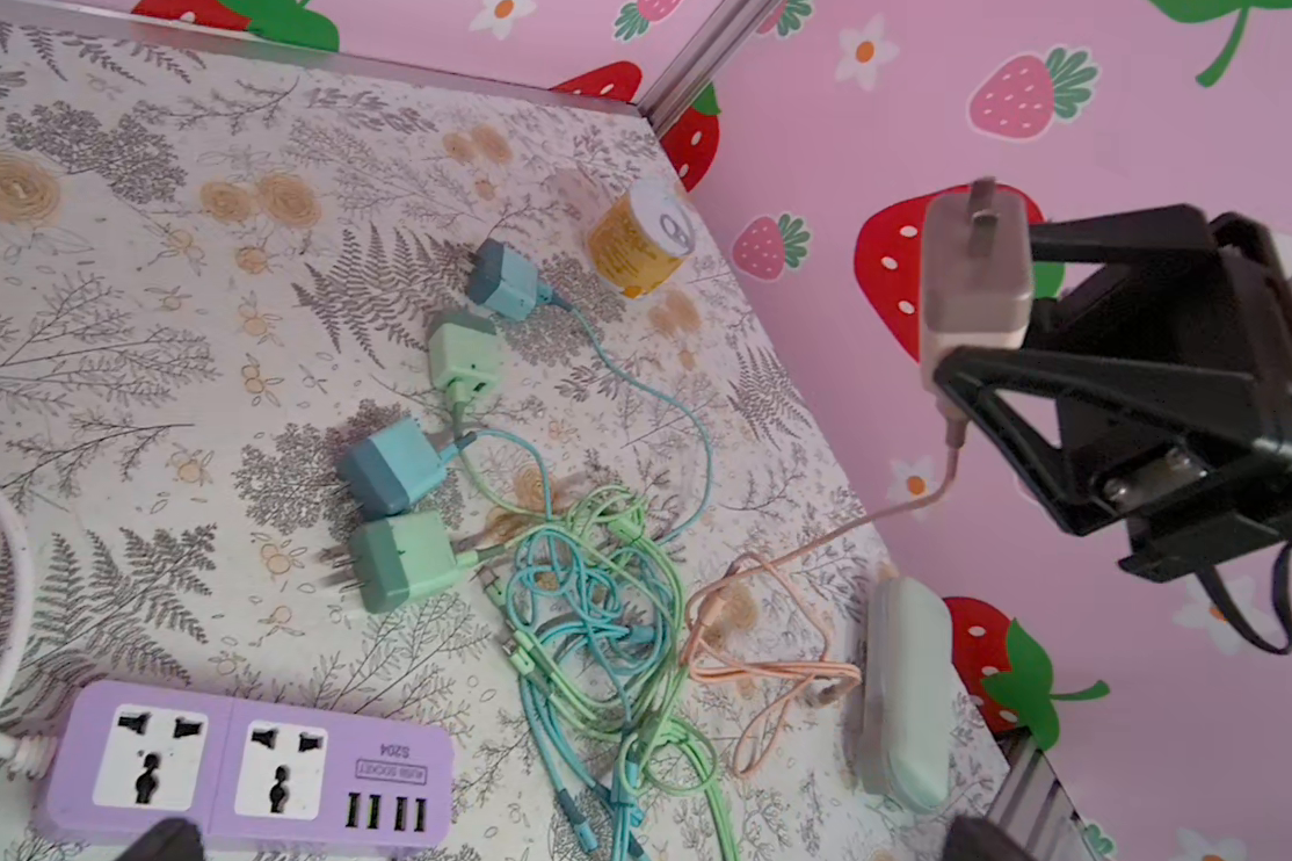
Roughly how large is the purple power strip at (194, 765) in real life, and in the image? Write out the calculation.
True size ≈ 15.8 cm
Edges: (55, 759), (452, 778)
Apparent size = √((452 − 55)² + (778 − 759)²) = 397 px
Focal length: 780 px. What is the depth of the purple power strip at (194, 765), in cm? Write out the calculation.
Distance = focal length × true size / apparent size = 780 × 15.8 / 397 = 31.0 cm
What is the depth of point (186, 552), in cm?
36.7
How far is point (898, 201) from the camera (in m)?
0.759
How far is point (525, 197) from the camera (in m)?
0.656
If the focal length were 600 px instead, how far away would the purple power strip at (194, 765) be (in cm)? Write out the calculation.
Distance = focal length × true size / apparent size = 600 × 15.8 / 397 = 23.9 cm
